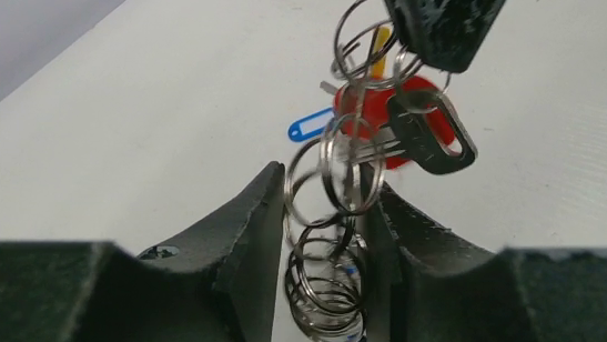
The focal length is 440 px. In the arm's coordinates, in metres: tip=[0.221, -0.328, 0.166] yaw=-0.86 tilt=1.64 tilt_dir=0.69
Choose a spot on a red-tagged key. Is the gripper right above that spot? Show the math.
Red-tagged key: at (376, 116)
Going straight down, the gripper lands at: (386, 318)
Error right in the picture ~ 0.023 m (measured parallel to the ground, though from here the point appears left of the landing spot)
Error up in the picture ~ -0.007 m (measured parallel to the ground, though from here the point appears above the landing spot)
Picture right, in the arm's axes = (cos(yaw), sin(yaw)) = (cos(-0.86), sin(-0.86)) = (0.652, -0.758)
Picture up, in the arm's axes = (-sin(yaw), cos(yaw)) = (0.758, 0.652)
Move = error right * picture right + error up * picture up = 0.023 * (0.652, -0.758) + (-0.007) * (0.758, 0.652) = (0.010, -0.022) m
New position = tip + move = (0.221, -0.328) + (0.010, -0.022) = (0.231, -0.350) m
Length of the move = sqrt(0.010**2 + (-0.022)**2) = 0.024 m
Lined up (within 0.02 m)? 0.024 >= 0.02, so no
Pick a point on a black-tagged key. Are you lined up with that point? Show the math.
Black-tagged key: at (421, 143)
Going straight down, the gripper lands at: (386, 318)
Error right in the picture ~ 0.034 m
Error up in the picture ~ -0.014 m (measured parallel to the ground, though from here the point appears above the landing spot)
Picture right, in the arm's axes = (cos(yaw), sin(yaw)) = (cos(-0.86), sin(-0.86)) = (0.652, -0.758)
Picture up, in the arm's axes = (-sin(yaw), cos(yaw)) = (0.758, 0.652)
Move = error right * picture right + error up * picture up = 0.034 * (0.652, -0.758) + (-0.014) * (0.758, 0.652) = (0.012, -0.035) m
New position = tip + move = (0.221, -0.328) + (0.012, -0.035) = (0.233, -0.363) m
Length of the move = sqrt(0.012**2 + (-0.035)**2) = 0.037 m
Lined up (within 0.02 m)? 0.037 >= 0.02, so no
